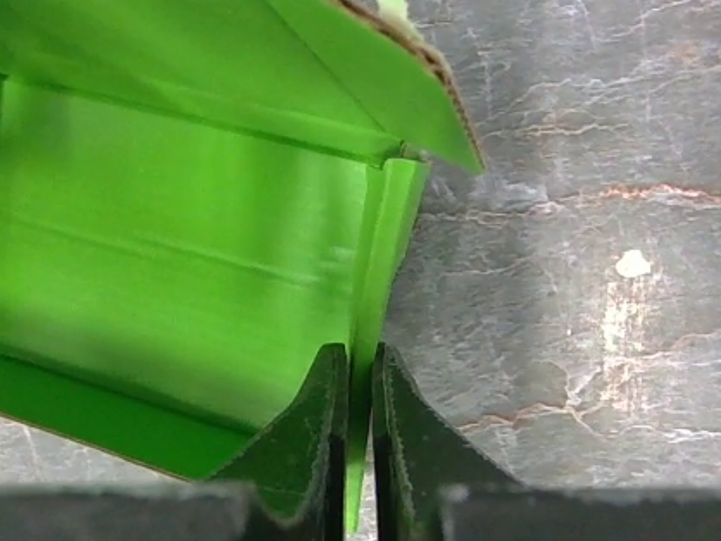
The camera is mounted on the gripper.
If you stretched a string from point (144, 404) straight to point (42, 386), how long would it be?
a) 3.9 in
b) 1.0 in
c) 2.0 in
b

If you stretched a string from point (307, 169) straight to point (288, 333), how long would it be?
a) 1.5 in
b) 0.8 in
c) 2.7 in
a

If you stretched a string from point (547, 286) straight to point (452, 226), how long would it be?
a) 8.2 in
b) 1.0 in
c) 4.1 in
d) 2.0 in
b

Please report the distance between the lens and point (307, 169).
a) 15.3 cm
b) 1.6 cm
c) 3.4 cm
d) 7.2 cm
a

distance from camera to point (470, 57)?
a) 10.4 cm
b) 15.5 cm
b

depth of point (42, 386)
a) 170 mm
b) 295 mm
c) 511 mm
a

